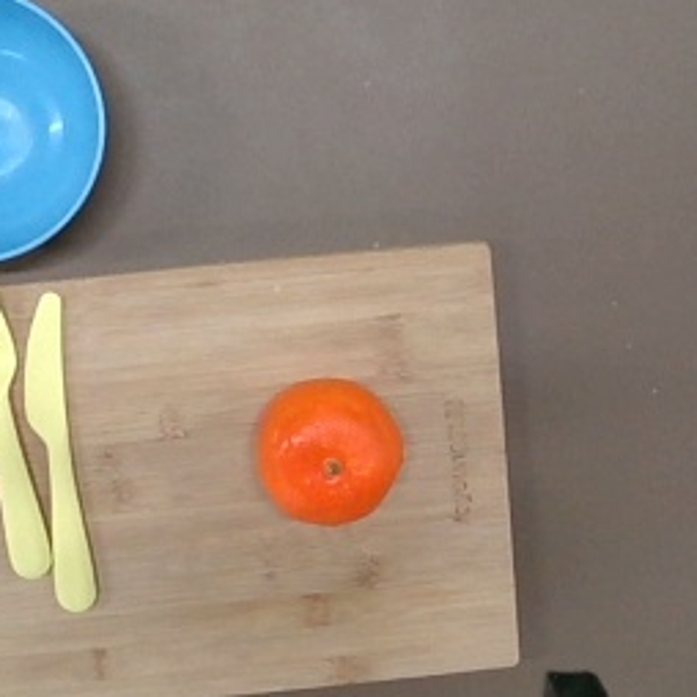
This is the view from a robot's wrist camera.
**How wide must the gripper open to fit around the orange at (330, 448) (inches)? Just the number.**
2.8

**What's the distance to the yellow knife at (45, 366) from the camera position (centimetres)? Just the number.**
56.4

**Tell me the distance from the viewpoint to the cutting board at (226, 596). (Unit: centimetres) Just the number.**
58.2

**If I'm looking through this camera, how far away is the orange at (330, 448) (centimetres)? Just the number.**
51.7

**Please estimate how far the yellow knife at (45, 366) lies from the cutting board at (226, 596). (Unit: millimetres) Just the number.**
160

